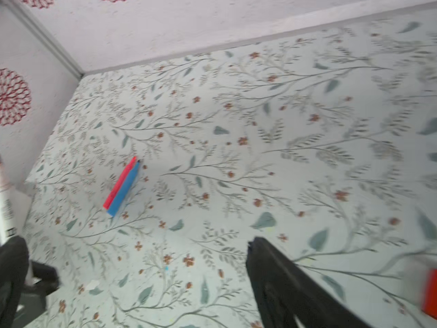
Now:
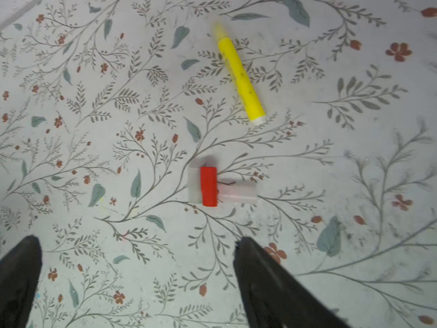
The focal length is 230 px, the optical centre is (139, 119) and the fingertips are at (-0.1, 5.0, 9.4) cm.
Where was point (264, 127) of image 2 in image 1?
out of view
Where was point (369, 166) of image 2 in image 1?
out of view
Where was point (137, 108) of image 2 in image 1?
[346, 170]
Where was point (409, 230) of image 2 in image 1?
out of view
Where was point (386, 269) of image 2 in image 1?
out of view
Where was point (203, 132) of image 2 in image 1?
out of view
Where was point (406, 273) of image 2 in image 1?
out of view
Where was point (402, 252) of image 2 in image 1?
out of view
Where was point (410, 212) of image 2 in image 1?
out of view
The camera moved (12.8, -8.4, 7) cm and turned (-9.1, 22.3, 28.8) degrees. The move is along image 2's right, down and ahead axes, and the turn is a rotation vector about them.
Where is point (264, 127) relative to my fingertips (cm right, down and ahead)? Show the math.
Same point in image 1: out of view, so can't triangulate
Depth ≈ 24.1 cm
Right of the camera = (x - centre x) × depth / focal length = (264 - 139) × 24.1 / 230 = 13.1 cm
Down from the camera = (y - centre y) × depth / focal length = (127 - 119) × 24.1 / 230 = 0.8 cm
From the fingertips = (right, down, depth) - fingertips = (13.1, 0.8, 24.1) - (-0.1, 5.0, 9.4) = (13.2, -4.2, 14.7) cm
Would closing now pinch that exact spot? no
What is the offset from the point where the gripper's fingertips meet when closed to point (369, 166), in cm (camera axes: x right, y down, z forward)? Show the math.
Same point in image 1: out of view, so can't triangulate
Depth ≈ 20.2 cm
Right of the camera ≈ 20.4 cm
Down from the camera ≈ 3.9 cm
From the fingertips = (right, down, depth) - fingertips = (20.4, 3.9, 20.2) - (-0.1, 5.0, 9.4) = (20.5, -1.1, 10.8) cm
Would closing now pinch that exact spot? no
